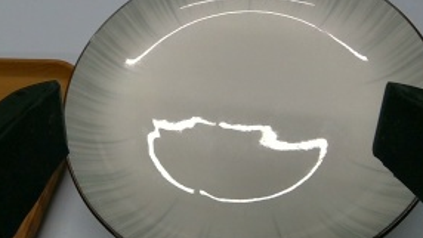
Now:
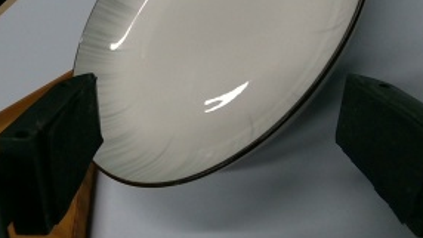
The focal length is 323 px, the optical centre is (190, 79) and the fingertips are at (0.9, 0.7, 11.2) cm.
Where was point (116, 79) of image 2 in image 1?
[113, 99]
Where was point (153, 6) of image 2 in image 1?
[177, 40]
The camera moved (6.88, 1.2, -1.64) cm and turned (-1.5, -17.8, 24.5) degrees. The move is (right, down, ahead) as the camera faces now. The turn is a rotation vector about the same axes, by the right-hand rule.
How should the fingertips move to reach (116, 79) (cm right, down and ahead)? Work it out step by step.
Match in image 1: (113, 99)
Lens distortion: small
Without the rotation = (113, 99) rotated by (1.5, 17.8, -24.5) degrees = (225, 99)
Disparity in x = 225 - 116 = 109 px
Pixels from centre = 225 - 190 = 35 px
Depth = (focal length * move right - pixels from centre * move ahead) / disparity = (323 * 6.88 - 35 * (-1.64)) / 109 = (2222.24 - (-57.4)) / 109 = 2279.64 / 109 = 20.9 cm
Right of the camera = (x - centre x) * depth / focal length = (116 - 190) * 20.9 / 323 = -4.8 cm
Down from the camera = (y - centre y) * depth / focal length = (79 - 79) * 20.9 / 323 = 0.0 cm
From the fingertips = (right, down, depth) - fingertips = (-4.8, 0.0, 20.9) - (0.9, 0.7, 11.2) = (-5.7, -0.7, 9.7) cm
Between the fingers? no
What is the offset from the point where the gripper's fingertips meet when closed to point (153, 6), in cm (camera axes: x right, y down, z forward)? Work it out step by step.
Match in image 1: (177, 40)
Lens distortion: small
Without the rotation = (177, 40) rotated by (1.5, 17.8, -24.5) degrees = (259, 18)
Disparity in x = 259 - 153 = 106 px
Pixels from centre = 259 - 190 = 69 px
Depth = (focal length * move right - pixels from centre * move ahead) / disparity = (323 * 6.88 - 69 * (-1.64)) / 106 = (2222.24 - (-113.16)) / 106 = 2335.4 / 106 = 22.0 cm
Right of the camera = (x - centre x) * depth / focal length = (153 - 190) * 22.0 / 323 = -2.5 cm
Down from the camera = (y - centre y) * depth / focal length = (6 - 79) * 22.0 / 323 = -5.0 cm
From the fingertips = (right, down, depth) - fingertips = (-2.5, -5.0, 22.0) - (0.9, 0.7, 11.2) = (-3.4, -5.7, 10.8) cm
Between the fingers? no
